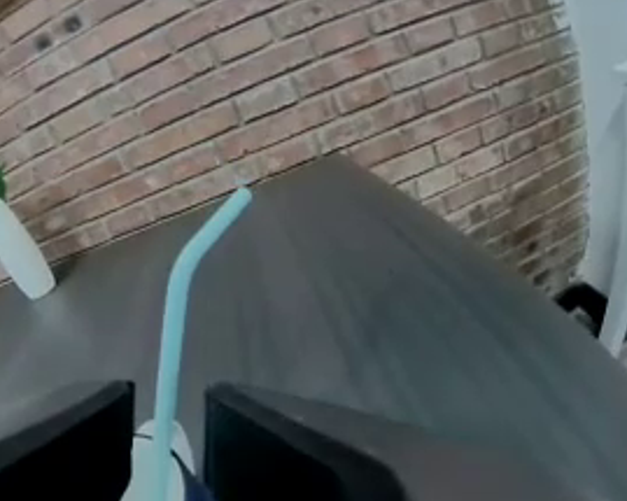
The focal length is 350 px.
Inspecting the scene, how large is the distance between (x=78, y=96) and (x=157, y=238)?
0.333 metres

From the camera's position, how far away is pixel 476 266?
343 mm

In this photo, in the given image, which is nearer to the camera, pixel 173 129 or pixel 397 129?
pixel 173 129

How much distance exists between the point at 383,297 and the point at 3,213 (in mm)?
620

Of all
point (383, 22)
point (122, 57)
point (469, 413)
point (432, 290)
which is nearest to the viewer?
point (469, 413)

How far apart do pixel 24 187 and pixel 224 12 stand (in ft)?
1.858

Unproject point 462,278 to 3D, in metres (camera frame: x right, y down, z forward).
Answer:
(0.134, 0.026, 0.335)

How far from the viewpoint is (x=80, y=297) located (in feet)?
1.614

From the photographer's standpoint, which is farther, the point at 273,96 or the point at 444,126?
the point at 444,126

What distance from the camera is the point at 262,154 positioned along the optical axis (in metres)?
0.691

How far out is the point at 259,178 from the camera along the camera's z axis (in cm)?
71.0

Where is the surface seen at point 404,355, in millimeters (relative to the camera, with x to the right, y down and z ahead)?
(71, 79, 283)

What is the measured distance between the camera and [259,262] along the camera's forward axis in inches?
17.77

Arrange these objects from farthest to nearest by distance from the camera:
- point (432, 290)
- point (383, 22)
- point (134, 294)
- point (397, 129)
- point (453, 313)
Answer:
point (397, 129) → point (383, 22) → point (134, 294) → point (432, 290) → point (453, 313)

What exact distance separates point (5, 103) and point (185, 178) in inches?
16.70

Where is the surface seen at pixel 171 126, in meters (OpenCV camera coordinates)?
(-0.262, -0.242, 0.616)

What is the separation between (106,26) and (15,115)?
0.274 metres

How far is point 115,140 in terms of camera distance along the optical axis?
59.4cm

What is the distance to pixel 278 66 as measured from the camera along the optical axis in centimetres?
62.8

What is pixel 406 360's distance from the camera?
279 mm

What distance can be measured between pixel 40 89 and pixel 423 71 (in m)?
0.787

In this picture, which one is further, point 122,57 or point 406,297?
point 122,57

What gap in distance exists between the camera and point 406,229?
1.394 feet
